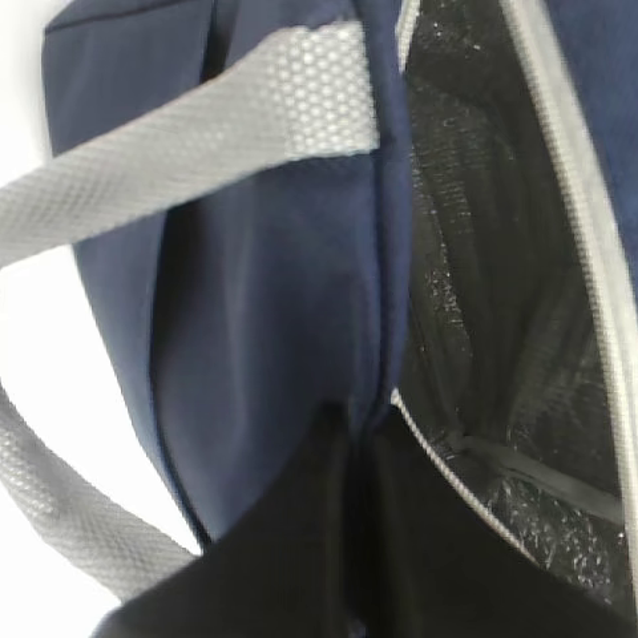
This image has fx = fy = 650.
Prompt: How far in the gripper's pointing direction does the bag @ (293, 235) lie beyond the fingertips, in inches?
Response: approx. 0.4in

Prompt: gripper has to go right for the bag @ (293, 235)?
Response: no

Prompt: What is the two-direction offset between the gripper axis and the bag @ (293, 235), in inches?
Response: left by 0.5in, then up by 1.6in

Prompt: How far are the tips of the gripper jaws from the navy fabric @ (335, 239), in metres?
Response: approx. 0.043m

